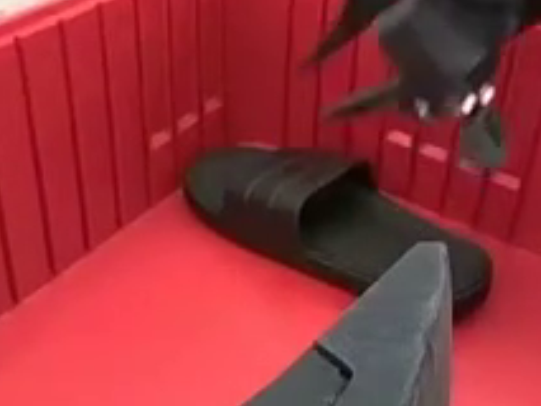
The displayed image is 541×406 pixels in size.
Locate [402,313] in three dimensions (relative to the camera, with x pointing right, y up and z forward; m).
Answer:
(0.013, -0.011, 0.082)

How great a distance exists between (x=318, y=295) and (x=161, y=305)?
0.11 m

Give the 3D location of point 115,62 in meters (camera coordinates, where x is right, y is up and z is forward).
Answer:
(-0.105, 0.100, 0.606)

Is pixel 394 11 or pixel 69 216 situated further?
pixel 69 216

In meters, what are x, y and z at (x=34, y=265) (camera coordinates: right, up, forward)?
(-0.157, -0.041, 0.618)

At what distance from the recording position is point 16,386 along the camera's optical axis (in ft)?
1.86

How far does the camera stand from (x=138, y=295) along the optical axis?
626 mm

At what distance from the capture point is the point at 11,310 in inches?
24.29

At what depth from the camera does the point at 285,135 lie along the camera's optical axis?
0.72m

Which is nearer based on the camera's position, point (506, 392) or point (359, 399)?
point (359, 399)

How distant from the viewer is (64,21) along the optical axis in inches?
21.96

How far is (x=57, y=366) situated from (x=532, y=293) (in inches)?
13.18

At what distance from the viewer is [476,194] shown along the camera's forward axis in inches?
25.13

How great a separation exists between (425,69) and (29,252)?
1.039ft

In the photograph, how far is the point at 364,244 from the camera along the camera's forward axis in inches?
24.53

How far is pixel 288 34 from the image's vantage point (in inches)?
26.33

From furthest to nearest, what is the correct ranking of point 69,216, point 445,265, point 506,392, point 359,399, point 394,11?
point 69,216 > point 506,392 > point 394,11 > point 445,265 > point 359,399

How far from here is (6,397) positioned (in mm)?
562

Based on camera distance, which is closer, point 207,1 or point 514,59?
point 514,59

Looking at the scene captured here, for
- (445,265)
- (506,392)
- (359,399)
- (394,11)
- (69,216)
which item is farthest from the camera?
(69,216)

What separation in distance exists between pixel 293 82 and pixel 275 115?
0.123ft

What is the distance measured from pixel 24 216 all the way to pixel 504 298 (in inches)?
13.47

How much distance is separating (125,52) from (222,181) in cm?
12.5
